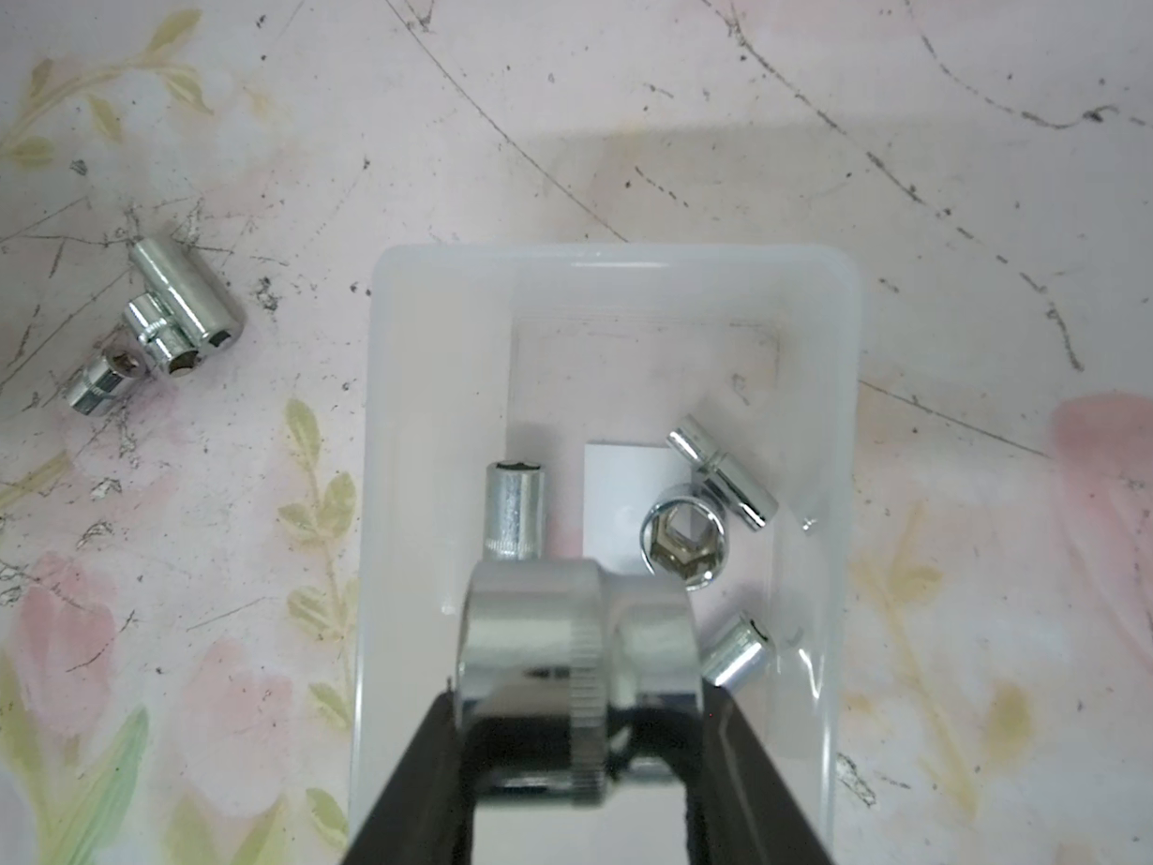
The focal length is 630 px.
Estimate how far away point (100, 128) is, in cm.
27.0
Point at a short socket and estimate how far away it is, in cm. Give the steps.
Position in the image: (172, 353)
Edges: (134, 299), (185, 371)
Span in the image = √((185 - 134)² + (371 - 299)²) = 88 px
Actual span ≈ 3.2 cm
Depth = focal length × actual span / span in the image = 630 × 3.2 / 88 = 22.9 cm
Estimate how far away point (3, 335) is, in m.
0.285
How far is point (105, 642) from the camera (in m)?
0.269
